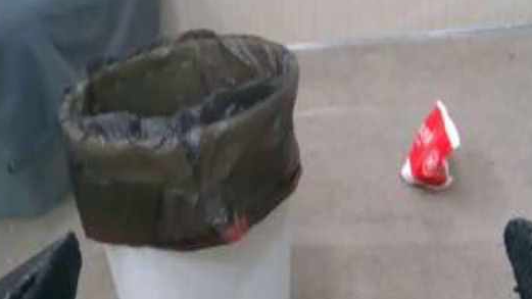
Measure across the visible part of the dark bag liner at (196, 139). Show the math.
True size ≈ 22.3 cm
Endpoints: (66, 142), (295, 138)
Apparent size = √((295 − 66)² + (142 − 138)²) = 229 px
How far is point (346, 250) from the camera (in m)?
0.733
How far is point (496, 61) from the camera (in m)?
1.241
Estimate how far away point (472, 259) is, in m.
0.680
